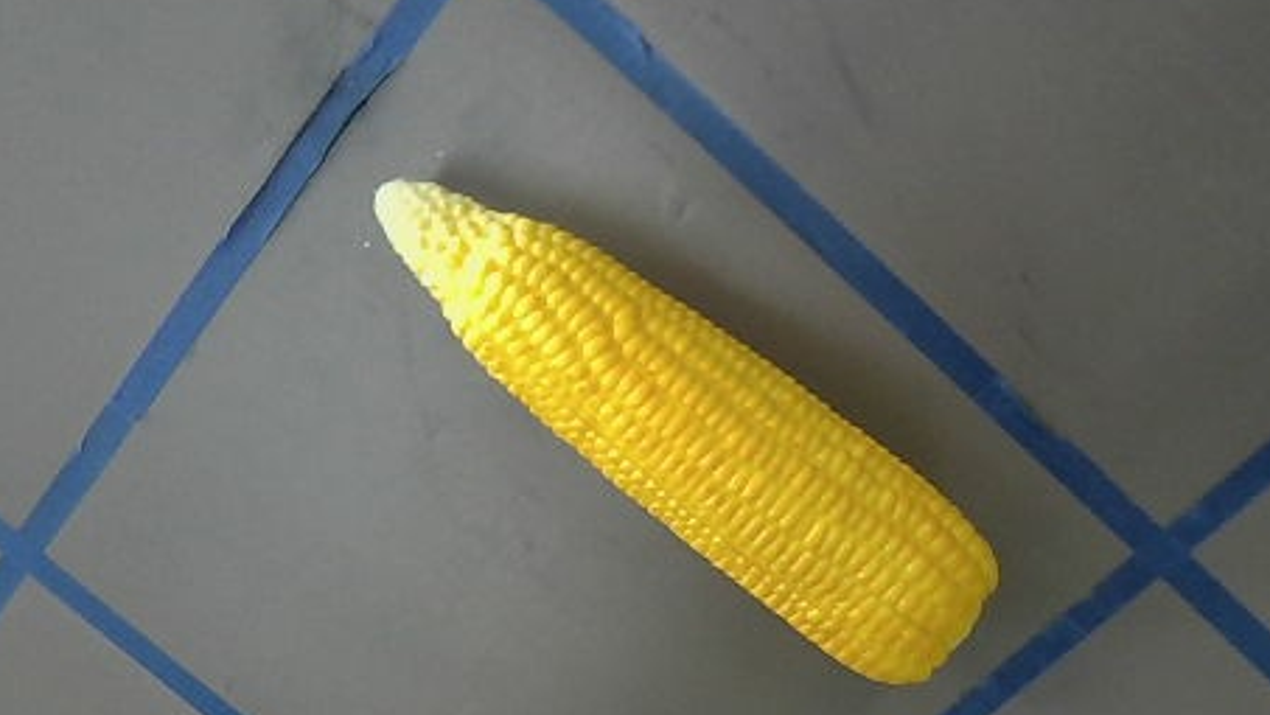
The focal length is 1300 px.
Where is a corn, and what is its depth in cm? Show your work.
Pixel: (693, 427)
Endpoints: (386, 185), (964, 634)
Span in the image = sqrt((964 - 386)^2 + (634 - 185)^2) = 732 px
Actual span: about 18.1 cm
Distance from the camera = focal length * actual span / span in the image = 1300 * 18.1 / 732 = 32.1 cm
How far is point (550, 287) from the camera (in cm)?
30.8
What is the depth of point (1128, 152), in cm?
31.5
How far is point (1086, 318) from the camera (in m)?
0.331
